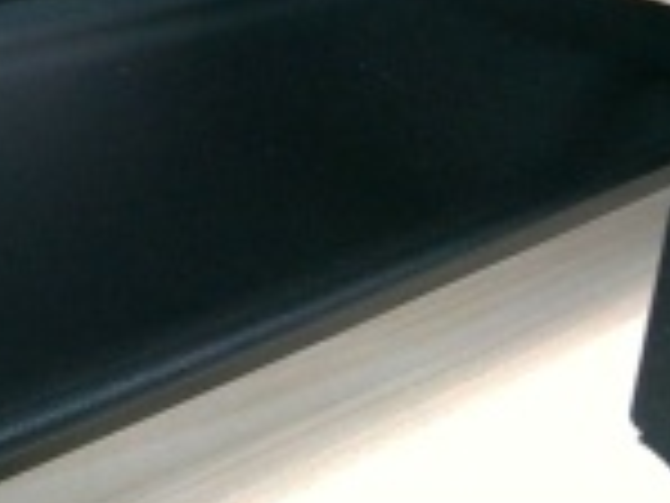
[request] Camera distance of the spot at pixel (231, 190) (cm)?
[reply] 21.4
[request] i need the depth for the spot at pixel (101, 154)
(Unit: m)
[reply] 0.218
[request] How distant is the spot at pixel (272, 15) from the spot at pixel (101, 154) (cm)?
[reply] 10.8
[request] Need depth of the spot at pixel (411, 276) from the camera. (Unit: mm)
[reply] 191
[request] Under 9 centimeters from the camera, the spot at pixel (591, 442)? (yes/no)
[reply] no
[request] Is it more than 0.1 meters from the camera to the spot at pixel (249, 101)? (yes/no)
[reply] yes
